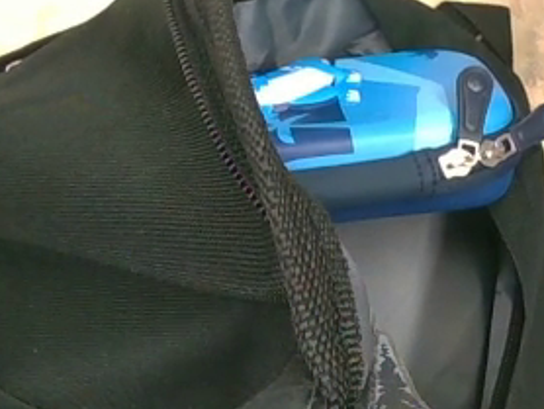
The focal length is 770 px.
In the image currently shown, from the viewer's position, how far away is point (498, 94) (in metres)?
0.279

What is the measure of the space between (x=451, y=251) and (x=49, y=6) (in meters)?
0.232

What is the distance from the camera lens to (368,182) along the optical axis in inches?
10.73

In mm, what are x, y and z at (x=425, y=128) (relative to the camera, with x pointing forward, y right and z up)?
(275, 57, 28)

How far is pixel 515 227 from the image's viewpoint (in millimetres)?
311

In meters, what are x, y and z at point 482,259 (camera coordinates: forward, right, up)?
(0.351, 0.100, -0.026)

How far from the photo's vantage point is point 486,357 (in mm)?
346

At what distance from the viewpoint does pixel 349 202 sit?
0.275 meters

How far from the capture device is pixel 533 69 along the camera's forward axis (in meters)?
0.387

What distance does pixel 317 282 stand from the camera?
0.410 feet

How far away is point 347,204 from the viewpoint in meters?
0.275

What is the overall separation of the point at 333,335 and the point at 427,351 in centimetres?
24.4

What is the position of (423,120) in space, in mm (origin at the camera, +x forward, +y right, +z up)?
(277, 56, 31)

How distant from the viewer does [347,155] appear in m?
0.276
